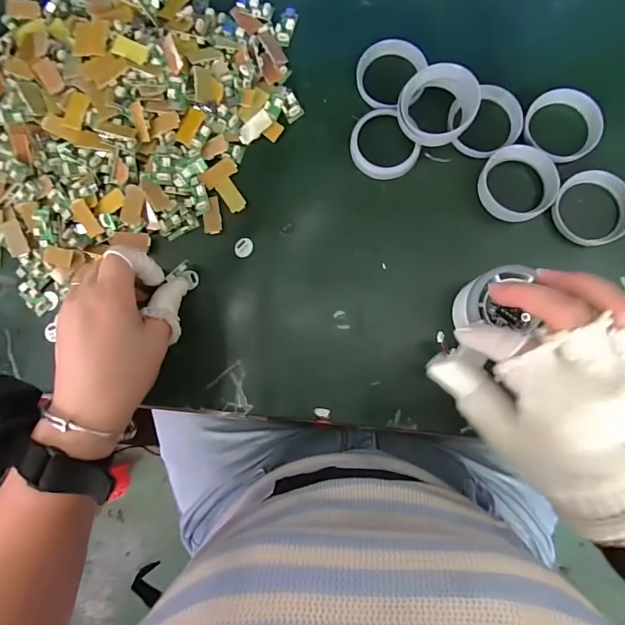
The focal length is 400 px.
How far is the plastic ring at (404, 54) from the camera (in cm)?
34.8
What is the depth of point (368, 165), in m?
0.338
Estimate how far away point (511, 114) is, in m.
0.329
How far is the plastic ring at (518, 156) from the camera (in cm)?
32.9
